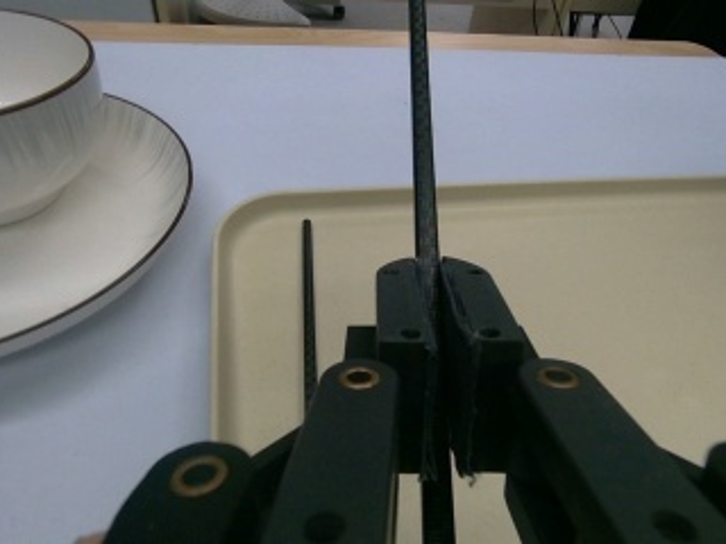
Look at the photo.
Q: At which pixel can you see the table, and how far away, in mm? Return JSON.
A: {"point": [529, 107], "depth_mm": 376}
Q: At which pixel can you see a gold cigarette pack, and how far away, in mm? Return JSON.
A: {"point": null, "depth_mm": null}
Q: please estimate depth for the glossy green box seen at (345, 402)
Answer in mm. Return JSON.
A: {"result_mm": null}
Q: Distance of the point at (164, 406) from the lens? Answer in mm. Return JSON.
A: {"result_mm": 182}
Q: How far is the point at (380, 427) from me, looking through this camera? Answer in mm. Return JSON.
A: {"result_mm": 57}
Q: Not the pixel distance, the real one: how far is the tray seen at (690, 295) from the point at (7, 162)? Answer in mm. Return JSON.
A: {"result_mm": 311}
